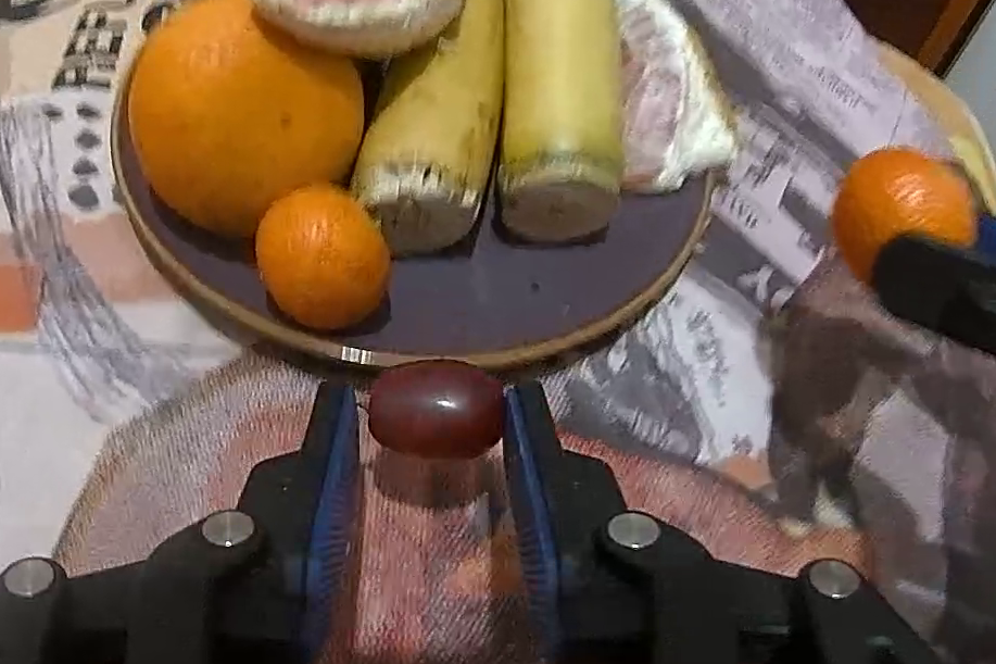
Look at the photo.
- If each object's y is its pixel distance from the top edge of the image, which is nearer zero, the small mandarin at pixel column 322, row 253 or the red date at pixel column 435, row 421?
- The small mandarin
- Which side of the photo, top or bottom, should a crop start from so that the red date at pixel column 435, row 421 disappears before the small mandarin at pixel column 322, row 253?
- Bottom
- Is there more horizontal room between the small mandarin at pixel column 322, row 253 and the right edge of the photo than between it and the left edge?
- Yes
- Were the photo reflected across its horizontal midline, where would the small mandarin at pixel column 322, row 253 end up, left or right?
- Left
